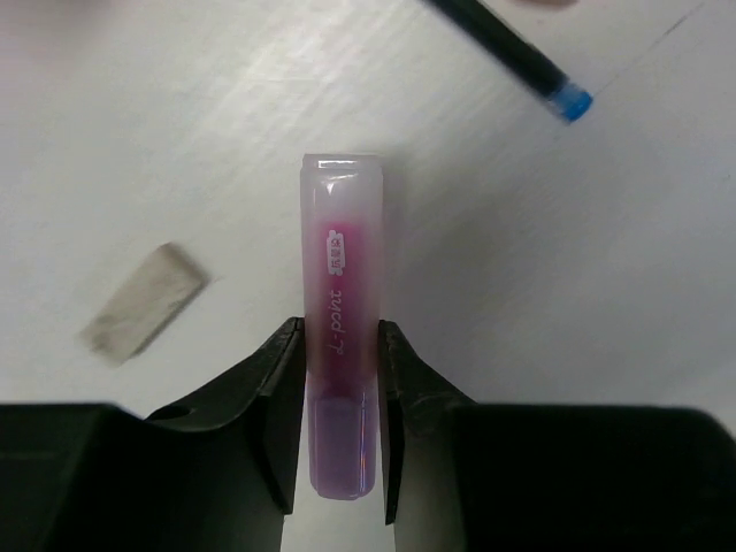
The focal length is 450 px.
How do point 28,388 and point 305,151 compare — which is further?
point 28,388

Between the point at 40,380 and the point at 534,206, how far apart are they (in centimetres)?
22.1

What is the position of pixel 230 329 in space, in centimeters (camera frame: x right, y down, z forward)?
(-5.3, 2.0, 18.5)

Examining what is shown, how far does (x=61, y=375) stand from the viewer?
0.652 ft

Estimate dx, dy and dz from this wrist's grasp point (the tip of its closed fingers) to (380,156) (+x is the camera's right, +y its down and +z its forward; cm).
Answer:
(1.3, -6.0, 0.8)

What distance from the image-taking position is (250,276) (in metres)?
0.176

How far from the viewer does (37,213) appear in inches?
6.79

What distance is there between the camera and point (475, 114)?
0.150m

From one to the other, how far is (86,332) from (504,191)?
6.70 inches

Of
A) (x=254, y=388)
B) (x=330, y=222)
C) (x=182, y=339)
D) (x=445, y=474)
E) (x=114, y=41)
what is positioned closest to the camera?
(x=445, y=474)

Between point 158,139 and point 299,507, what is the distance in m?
0.176

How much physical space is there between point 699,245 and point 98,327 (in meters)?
0.230

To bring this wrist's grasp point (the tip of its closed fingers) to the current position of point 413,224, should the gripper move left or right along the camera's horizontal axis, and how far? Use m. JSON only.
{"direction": "right", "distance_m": 0.025}

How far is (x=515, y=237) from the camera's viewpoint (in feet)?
0.539

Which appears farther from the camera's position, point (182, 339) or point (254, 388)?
point (182, 339)

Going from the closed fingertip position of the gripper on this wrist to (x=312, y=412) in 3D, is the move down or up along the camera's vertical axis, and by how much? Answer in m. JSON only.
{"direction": "down", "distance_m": 0.025}

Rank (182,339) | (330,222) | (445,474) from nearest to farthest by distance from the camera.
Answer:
(445,474)
(330,222)
(182,339)

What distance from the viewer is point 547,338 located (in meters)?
0.178

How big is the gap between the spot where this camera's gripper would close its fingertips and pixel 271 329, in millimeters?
46

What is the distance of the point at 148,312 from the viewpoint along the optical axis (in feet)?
0.576

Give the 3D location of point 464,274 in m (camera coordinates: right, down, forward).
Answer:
(0.040, -0.002, 0.171)

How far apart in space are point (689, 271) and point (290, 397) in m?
0.153

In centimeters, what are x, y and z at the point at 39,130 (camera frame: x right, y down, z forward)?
(-11.5, -5.4, 16.1)

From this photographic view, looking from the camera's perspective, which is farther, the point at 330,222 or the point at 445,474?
the point at 330,222

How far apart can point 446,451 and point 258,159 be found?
0.140 m

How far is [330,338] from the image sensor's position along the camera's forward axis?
0.446 ft

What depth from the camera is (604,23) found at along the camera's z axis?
0.139 m
